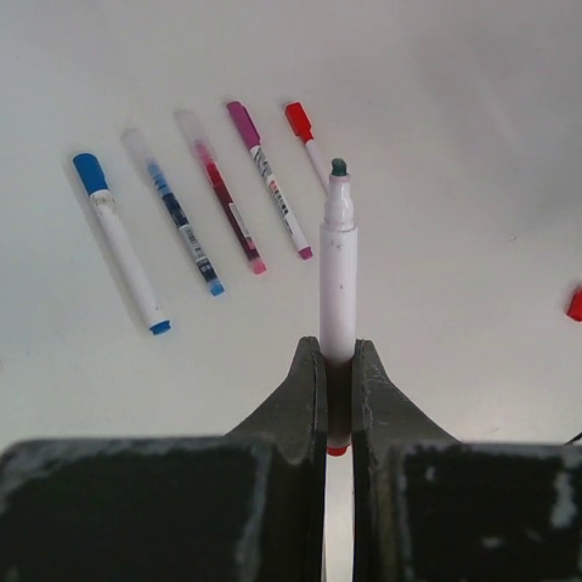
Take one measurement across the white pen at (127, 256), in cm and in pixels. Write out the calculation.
Physical span ≈ 14.5 cm
Edges: (82, 154), (161, 333)
Apparent span = √((161 − 82)² + (333 − 154)²) = 196 px
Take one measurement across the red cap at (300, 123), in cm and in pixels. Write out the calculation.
Physical span ≈ 3.3 cm
Edges: (290, 104), (308, 139)
Apparent span = √((308 − 290)² + (139 − 104)²) = 39 px
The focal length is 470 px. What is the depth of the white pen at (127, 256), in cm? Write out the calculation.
Depth = focal length × physical span / apparent span = 470 × 14.5 / 196 = 34.8 cm
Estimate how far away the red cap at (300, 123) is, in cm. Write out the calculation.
Depth = focal length × physical span / apparent span = 470 × 3.3 / 39 = 39.8 cm
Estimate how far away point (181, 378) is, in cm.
34.2
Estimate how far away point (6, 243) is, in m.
0.332
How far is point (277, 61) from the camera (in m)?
0.407
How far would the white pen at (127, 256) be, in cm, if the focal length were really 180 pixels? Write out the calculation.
Depth = focal length × physical span / apparent span = 180 × 14.5 / 196 = 13.3 cm
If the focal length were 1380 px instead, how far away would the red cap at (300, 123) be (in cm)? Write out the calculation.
Depth = focal length × physical span / apparent span = 1380 × 3.3 / 39 = 116.8 cm
